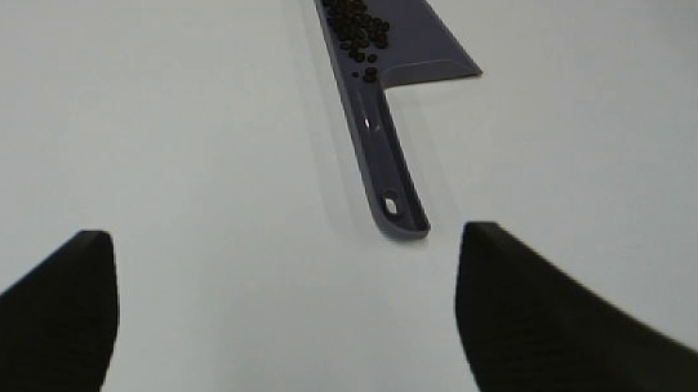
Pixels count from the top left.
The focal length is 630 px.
Relative to my fingers, the dustpan is on my right.
Ignoring sideways offset, the dustpan is ahead of the fingertips along the gripper's pointing direction by 41.3 centimetres.
